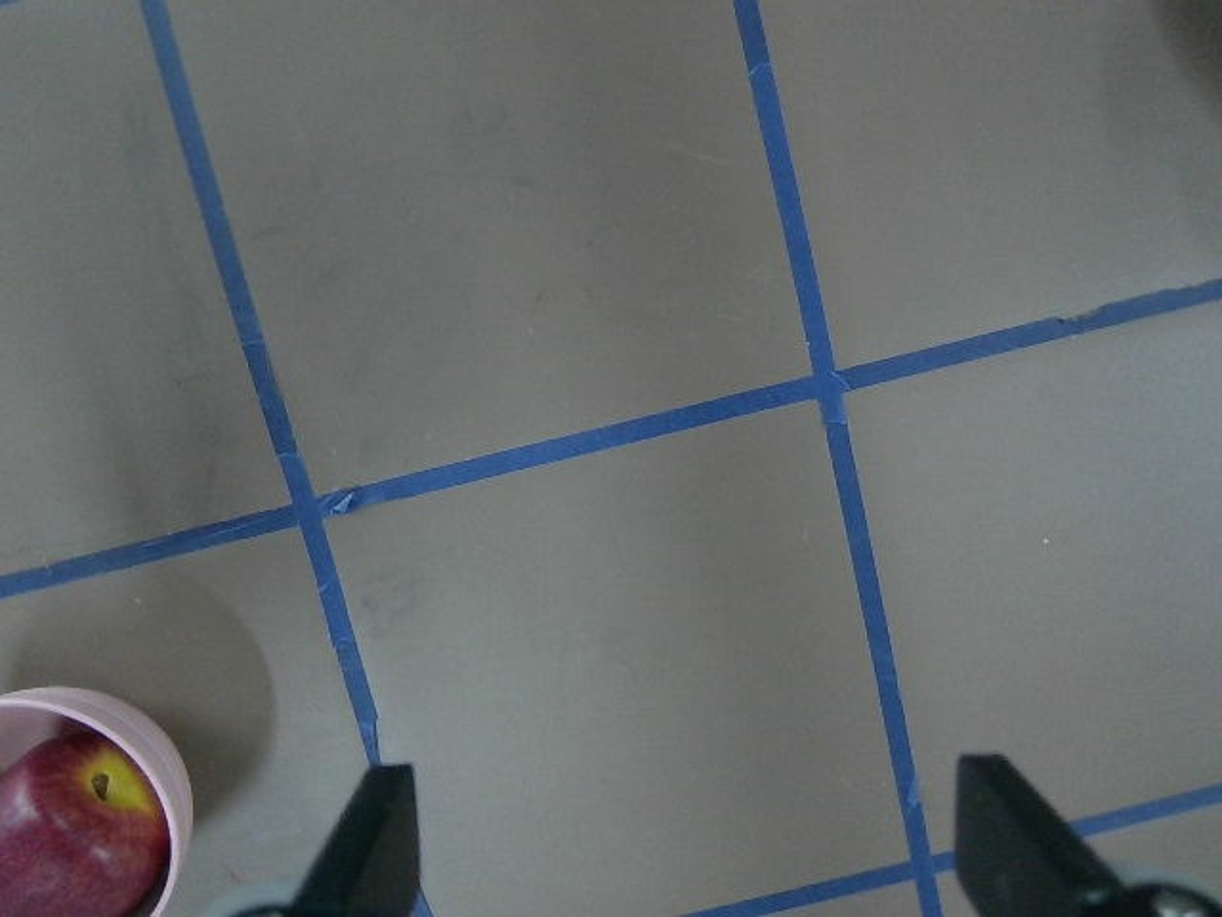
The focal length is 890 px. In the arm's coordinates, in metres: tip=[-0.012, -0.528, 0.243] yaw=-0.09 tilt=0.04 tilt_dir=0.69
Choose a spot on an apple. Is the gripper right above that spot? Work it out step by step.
Apple: pixel (83, 820)
Spot straight below the gripper: (632, 552)
Error right in the picture ~ -0.217 m
Error up in the picture ~ -0.088 m
Picture right, in the arm's axes = (cos(yaw), sin(yaw)) = (cos(-0.09), sin(-0.09)) = (0.996, -0.090)
Picture up, in the arm's axes = (-sin(yaw), cos(yaw)) = (0.090, 0.996)
Move = error right * picture right + error up * picture up = -0.217 * (0.996, -0.090) + (-0.088) * (0.090, 0.996) = (-0.224, -0.068) m
Goal = tip + move = (-0.012, -0.528) + (-0.224, -0.068) = (-0.236, -0.596) m
Length of the move = sqrt((-0.224)**2 + (-0.068)**2) = 0.234 m
Lined up (within 0.02 m)? 0.234 >= 0.02, so no
